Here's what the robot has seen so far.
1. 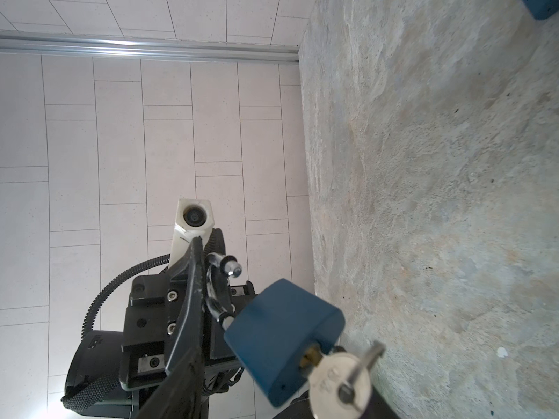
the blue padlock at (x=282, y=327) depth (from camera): 3.6 inches.
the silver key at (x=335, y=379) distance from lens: 3.0 inches.
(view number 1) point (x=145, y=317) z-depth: 6.2 inches.
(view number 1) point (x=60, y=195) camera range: 22.4 inches.
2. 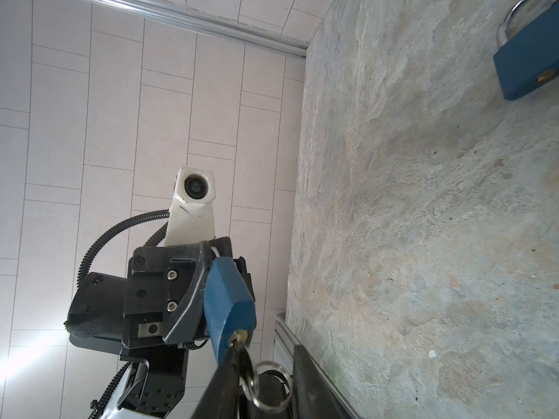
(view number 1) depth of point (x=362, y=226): 15.2 inches.
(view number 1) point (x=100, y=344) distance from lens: 7.5 inches.
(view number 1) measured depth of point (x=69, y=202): 22.5 inches.
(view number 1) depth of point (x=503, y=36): 7.9 inches.
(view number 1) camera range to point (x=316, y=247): 22.7 inches.
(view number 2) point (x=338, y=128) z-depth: 18.6 inches.
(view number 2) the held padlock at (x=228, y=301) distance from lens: 3.7 inches.
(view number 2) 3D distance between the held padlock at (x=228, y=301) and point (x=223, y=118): 25.8 inches.
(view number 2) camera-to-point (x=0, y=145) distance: 20.5 inches.
